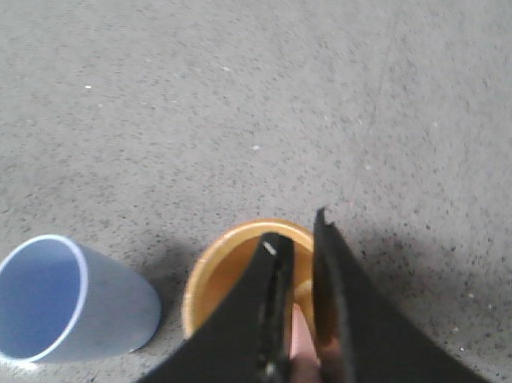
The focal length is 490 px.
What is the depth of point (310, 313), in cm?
9.4
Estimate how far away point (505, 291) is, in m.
0.322
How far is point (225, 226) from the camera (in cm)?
40.8
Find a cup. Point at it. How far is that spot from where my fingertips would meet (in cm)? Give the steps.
Where the fingertips would meet: at (304, 268), depth ≈ 11.7 cm
Cup: at (61, 302), depth ≈ 36.5 cm
Forward = object depth - fingertip depth = 36.5 - 11.7 = 24.8 cm
Right of the fingertips ≈ -17.1 cm
Down from the fingertips ≈ 9.2 cm
Total distance = sqrt(forward^2 + right^2 + down^2) = sqrt(24.8^2 + (-17.1)^2 + 9.2^2) = 31.5 cm
